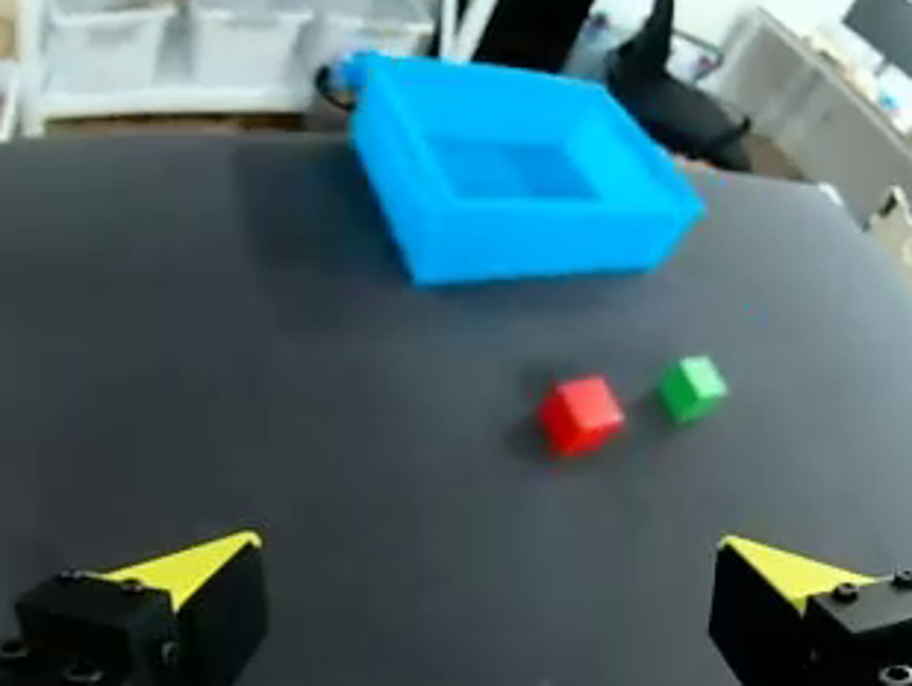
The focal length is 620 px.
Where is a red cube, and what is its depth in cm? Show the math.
Pixel: (583, 419)
Edge pixels: (546, 426), (616, 403)
Span in the image = sqrt((616 - 546)^2 + (426 - 403)^2) = 74 px
True span ≈ 4.1 cm
Depth = focal length * true span / span in the image = 620 * 4.1 / 74 = 34.4 cm
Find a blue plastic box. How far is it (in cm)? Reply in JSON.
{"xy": [510, 172], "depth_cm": 50.6}
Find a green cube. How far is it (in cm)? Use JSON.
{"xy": [692, 390], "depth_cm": 38.4}
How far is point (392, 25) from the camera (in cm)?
144.1
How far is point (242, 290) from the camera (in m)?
0.329
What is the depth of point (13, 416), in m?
0.220
